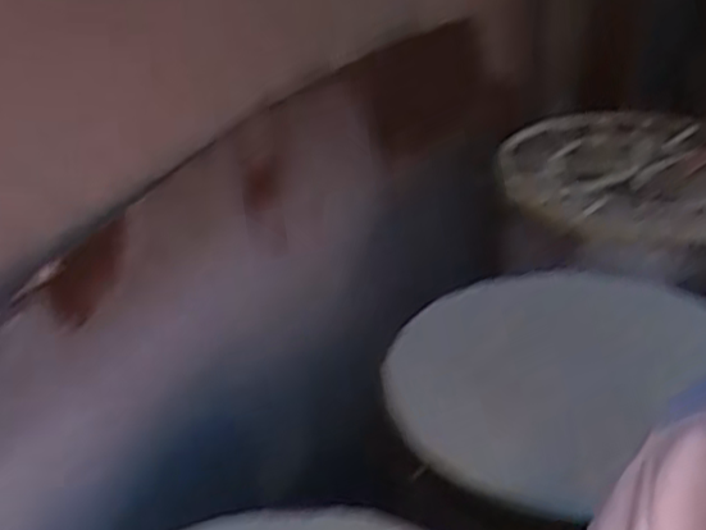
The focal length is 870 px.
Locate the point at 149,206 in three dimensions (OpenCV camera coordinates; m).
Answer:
(-0.209, -0.060, 0.900)

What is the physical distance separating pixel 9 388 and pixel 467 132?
99.3cm

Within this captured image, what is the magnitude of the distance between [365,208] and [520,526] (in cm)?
73.0

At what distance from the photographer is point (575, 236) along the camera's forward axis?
1.16 m

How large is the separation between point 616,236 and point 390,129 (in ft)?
1.29

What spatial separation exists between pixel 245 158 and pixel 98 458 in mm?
393

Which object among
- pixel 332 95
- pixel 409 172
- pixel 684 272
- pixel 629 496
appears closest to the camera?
pixel 629 496

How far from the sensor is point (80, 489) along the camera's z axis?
0.85 metres

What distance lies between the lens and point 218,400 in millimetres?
1076

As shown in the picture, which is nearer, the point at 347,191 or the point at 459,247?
the point at 347,191

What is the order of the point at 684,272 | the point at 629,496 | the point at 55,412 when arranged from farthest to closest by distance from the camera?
the point at 684,272
the point at 55,412
the point at 629,496

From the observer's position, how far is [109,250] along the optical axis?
2.821 ft

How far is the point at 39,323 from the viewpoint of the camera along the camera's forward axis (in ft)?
2.53

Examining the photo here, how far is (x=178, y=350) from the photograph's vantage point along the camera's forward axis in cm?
101.7

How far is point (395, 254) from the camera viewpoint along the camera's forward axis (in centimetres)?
138.0

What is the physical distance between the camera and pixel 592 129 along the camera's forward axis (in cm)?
140.2

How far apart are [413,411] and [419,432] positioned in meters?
0.02

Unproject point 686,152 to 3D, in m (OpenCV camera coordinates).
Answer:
(0.501, -0.168, 1.331)

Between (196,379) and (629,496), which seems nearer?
(629,496)

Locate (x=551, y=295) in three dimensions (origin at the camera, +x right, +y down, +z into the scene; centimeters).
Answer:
(21.8, 3.3, 96.2)

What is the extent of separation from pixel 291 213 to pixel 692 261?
0.52 metres

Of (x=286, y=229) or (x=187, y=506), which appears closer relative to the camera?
(x=187, y=506)

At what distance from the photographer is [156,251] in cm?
93.4
